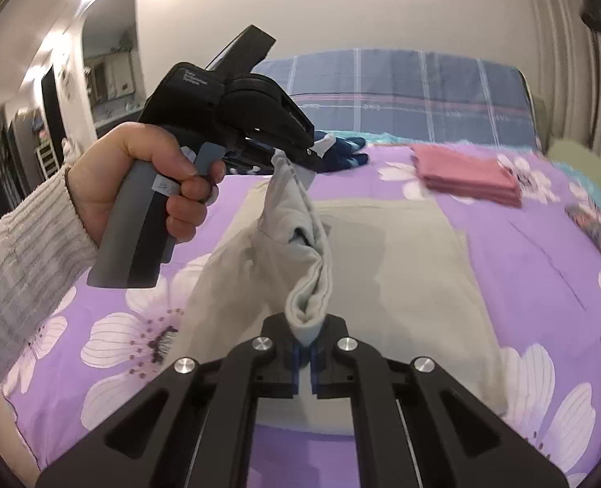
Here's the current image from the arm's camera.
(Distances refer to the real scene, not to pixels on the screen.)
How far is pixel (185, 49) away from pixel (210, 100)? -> 1.794m.
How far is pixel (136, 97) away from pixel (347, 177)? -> 4.080m.
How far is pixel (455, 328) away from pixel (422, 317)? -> 0.032m.
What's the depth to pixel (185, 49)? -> 1.167m.
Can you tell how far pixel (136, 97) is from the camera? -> 2.713m.
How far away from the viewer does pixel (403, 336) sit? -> 0.180m.
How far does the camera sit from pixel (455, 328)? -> 0.172m.
